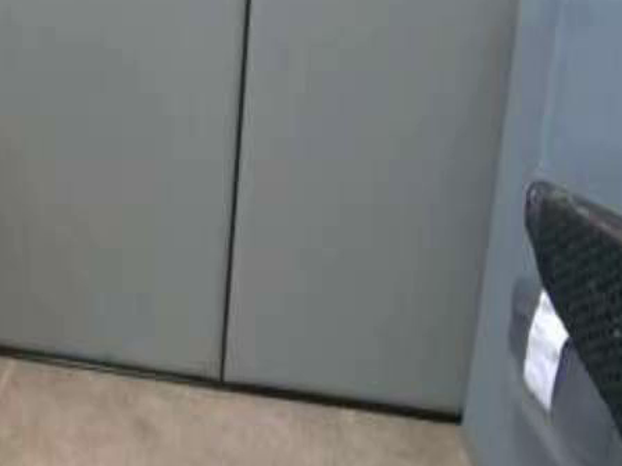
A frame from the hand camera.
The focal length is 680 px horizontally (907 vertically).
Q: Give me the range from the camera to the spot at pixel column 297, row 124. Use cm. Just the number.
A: 104.3
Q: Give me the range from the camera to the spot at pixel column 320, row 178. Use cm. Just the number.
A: 106.1
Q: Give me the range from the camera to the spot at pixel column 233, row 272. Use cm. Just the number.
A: 108.7
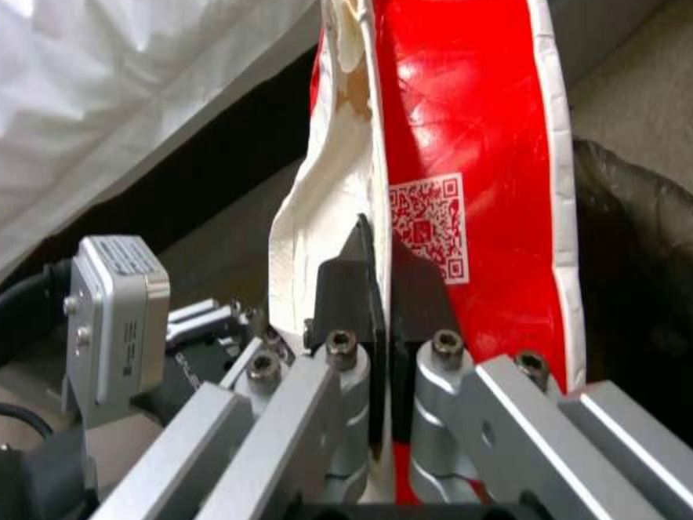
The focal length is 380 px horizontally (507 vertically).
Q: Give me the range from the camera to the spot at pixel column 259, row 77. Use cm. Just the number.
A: 45.2
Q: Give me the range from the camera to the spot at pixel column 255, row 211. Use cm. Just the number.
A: 66.5
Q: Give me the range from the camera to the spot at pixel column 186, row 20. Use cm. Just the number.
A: 39.2
